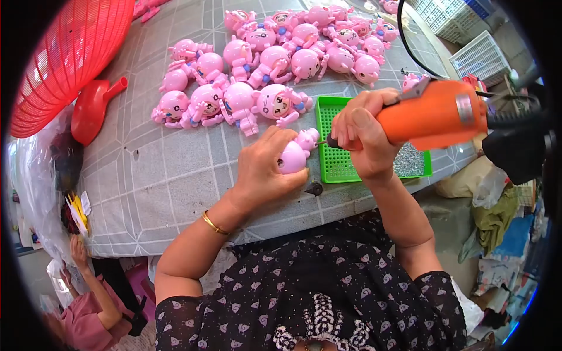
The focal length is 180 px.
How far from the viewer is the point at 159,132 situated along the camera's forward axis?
30.0 cm

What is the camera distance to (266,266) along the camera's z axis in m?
0.213

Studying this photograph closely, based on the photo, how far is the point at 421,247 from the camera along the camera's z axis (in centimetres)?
21.5

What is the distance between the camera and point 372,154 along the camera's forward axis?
0.139 m

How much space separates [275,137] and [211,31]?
0.340m

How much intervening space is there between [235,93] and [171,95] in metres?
0.123

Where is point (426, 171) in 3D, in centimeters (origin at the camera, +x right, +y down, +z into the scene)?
(29.9, -1.0, 28.6)

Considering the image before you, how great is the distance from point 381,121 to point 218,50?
369 mm

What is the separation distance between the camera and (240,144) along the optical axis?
30.4 centimetres

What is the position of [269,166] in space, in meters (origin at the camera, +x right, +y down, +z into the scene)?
(-0.016, -0.012, 0.229)

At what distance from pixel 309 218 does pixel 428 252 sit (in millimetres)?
219

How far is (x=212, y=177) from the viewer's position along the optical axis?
0.301 metres

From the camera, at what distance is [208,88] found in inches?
10.01

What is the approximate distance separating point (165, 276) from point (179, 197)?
0.150 metres

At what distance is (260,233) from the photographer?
0.977 ft

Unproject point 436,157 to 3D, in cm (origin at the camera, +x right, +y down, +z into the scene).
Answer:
(37.5, -4.5, 31.5)

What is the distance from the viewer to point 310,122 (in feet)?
1.006
